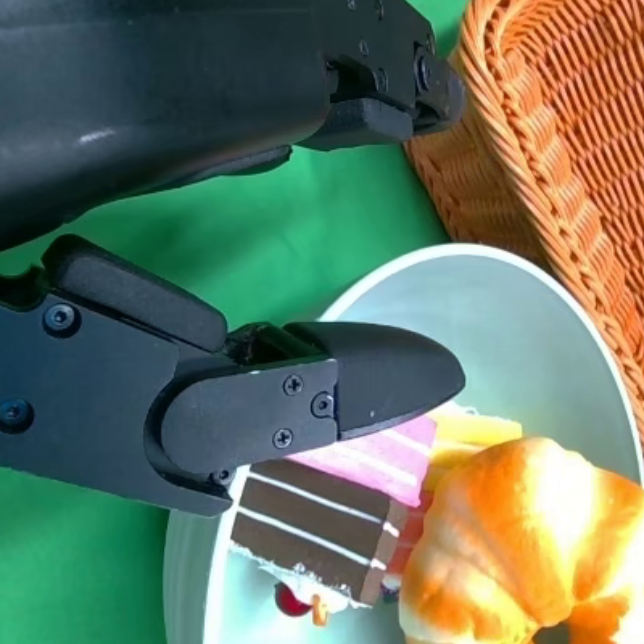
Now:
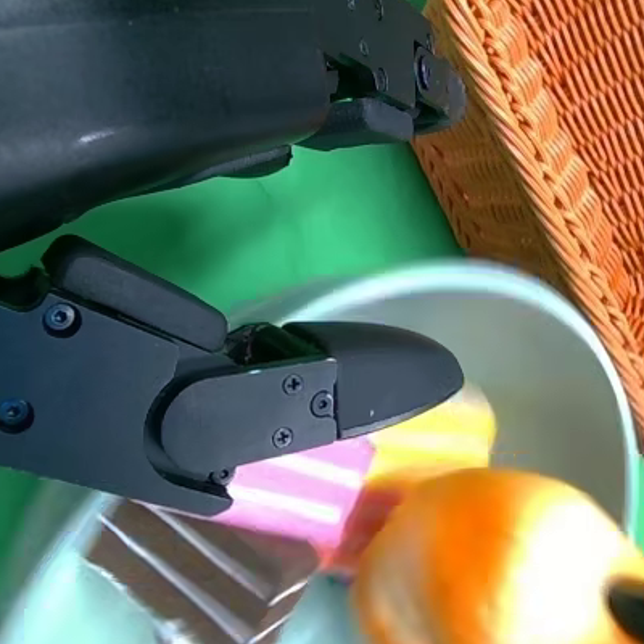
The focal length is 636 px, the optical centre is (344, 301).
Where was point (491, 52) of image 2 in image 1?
[509, 111]
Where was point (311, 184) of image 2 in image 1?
[330, 233]
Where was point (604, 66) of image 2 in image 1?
[617, 115]
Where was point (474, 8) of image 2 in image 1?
[492, 70]
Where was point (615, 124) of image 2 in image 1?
[628, 171]
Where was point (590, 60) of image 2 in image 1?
[603, 109]
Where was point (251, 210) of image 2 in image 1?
[273, 259]
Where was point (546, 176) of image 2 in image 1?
[562, 231]
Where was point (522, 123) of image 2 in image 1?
[539, 179]
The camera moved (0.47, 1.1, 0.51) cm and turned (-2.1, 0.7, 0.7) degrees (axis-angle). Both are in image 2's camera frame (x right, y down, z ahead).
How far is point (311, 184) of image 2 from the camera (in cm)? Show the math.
Same point in image 1: (330, 233)
Lens distortion: small
Corrected for the turn = (330, 233) rotated by (2.1, -0.7, -0.7) degrees = (321, 210)
Parallax in y = 210 − 184 = 26 px
Pixels from centre = 210 − 301 = -91 px
Depth = (focal length × move down − pixels from centre × move ahead) ÷ parallax = (636 × 1.1 − (-91) × 0.51) ÷ 26 = (699.6 − (-46.41)) ÷ 26 = 746.01 ÷ 26 = 28.7 cm
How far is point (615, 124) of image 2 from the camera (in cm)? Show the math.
Same point in image 1: (628, 171)
Lens distortion: small
Corrected for the turn = (628, 171) rotated by (2.1, -0.7, -0.7) degrees = (619, 144)
Parallax in y = 144 − 124 = 20 px
Pixels from centre = 144 − 301 = -157 px
Depth = (focal length × move down − pixels from centre × move ahead) ÷ parallax = (636 × 1.1 − (-157) × 0.51) ÷ 20 = (699.6 − (-80.07)) ÷ 20 = 779.67 ÷ 20 = 39.0 cm
